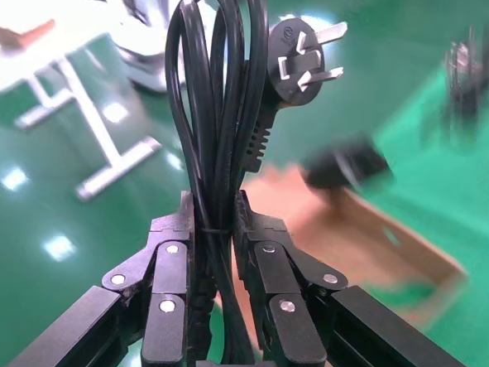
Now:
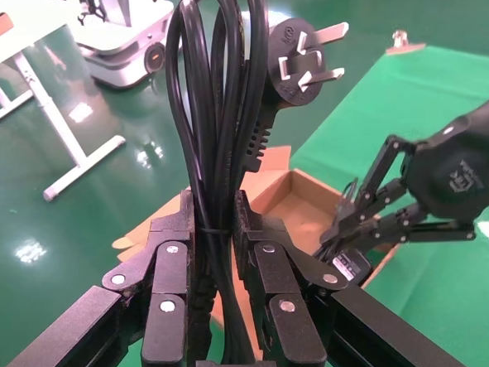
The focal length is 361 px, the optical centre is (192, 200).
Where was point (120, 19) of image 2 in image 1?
[161, 24]
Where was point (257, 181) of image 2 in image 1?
[300, 195]
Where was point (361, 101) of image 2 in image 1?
[416, 115]
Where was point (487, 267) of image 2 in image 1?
out of view
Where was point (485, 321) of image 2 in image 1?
out of view
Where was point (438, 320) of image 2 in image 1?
out of view
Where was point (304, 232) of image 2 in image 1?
[348, 252]
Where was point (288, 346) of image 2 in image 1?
on the gripper
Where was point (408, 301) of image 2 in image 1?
[466, 338]
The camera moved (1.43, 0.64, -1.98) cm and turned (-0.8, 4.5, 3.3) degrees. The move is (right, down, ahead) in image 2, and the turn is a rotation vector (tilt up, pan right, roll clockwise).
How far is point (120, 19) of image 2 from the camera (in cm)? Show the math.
Same point in image 1: (161, 24)
Lens distortion: small
Corrected for the turn = (161, 24) rotated by (0.8, -4.5, -3.3) degrees = (121, 19)
Disparity in x = 121 - 120 = 1 px, too small to triangulate
Estimated depth ≈ 205.4 cm
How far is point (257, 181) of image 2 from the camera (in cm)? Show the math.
Same point in image 1: (300, 195)
Lens distortion: small
Corrected for the turn = (300, 195) rotated by (0.8, -4.5, -3.3) degrees = (269, 185)
Disparity in x = 269 - 257 = 12 px
Pixels from centre = 269 - 192 = 77 px
Depth = (focal length × move right - pixels from centre × move ahead) / disparity = (361 × 1.43 - 77 × (-1.98)) / 12 = (516.23 - (-152.46)) / 12 = 668.69 / 12 = 55.7 cm
